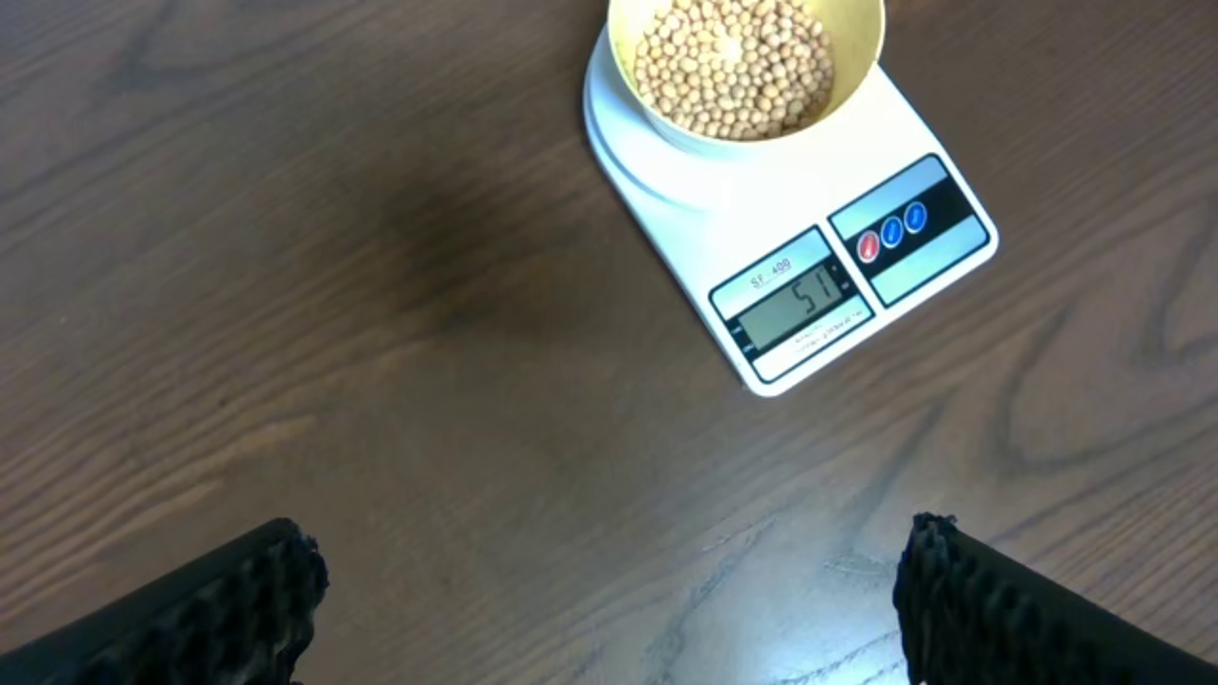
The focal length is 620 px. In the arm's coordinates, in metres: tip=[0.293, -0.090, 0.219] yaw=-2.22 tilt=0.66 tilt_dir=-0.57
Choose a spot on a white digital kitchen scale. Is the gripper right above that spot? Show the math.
White digital kitchen scale: at (813, 238)
Where the gripper would land: (636, 499)
Offset right in the picture ≈ 0.089 m
Offset up in the picture ≈ 0.131 m
Picture right, in the arm's axes = (cos(yaw), sin(yaw)) = (cos(-2.22), sin(-2.22)) = (-0.605, -0.797)
Picture up, in the arm's axes = (-sin(yaw), cos(yaw)) = (0.797, -0.605)
Move = offset right × picture right + offset up × picture up = 0.089 × (-0.605, -0.797) + 0.131 × (0.797, -0.605) = (0.051, -0.150) m
Goal = tip + move = (0.293, -0.090) + (0.051, -0.150) = (0.344, -0.240) m
Length of the move = √(0.051² + (-0.150)²) = 0.158 m
Lined up (within 0.02 m)? 0.158 ≥ 0.02, so no
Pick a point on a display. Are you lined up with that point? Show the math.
Display: at (809, 293)
Where the gripper would land: (636, 499)
Offset right in the picture ≈ 0.087 m
Offset up in the picture ≈ 0.102 m
Picture right, in the arm's axes = (cos(yaw), sin(yaw)) = (cos(-2.22), sin(-2.22)) = (-0.605, -0.797)
Picture up, in the arm's axes = (-sin(yaw), cos(yaw)) = (0.797, -0.605)
Move = offset right × picture right + offset up × picture up = 0.087 × (-0.605, -0.797) + 0.102 × (0.797, -0.605) = (0.029, -0.131) m
Goal = tip + move = (0.293, -0.090) + (0.029, -0.131) = (0.322, -0.221) m
Length of the move = √(0.029² + (-0.131)²) = 0.134 m
Lined up (within 0.02 m)? 0.134 ≥ 0.02, so no
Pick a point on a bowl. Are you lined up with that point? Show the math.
Bowl: at (847, 35)
Where the gripper would land: (636, 499)
Offset right in the picture ≈ 0.100 m
Offset up in the picture ≈ 0.216 m
Picture right, in the arm's axes = (cos(yaw), sin(yaw)) = (cos(-2.22), sin(-2.22)) = (-0.605, -0.797)
Picture up, in the arm's axes = (-sin(yaw), cos(yaw)) = (0.797, -0.605)
Move = offset right × picture right + offset up × picture up = 0.100 × (-0.605, -0.797) + 0.216 × (0.797, -0.605) = (0.112, -0.210) m
Goal = tip + move = (0.293, -0.090) + (0.112, -0.210) = (0.405, -0.300) m
Length of the move = √(0.112² + (-0.210)²) = 0.238 m
Lined up (within 0.02 m)? 0.238 ≥ 0.02, so no
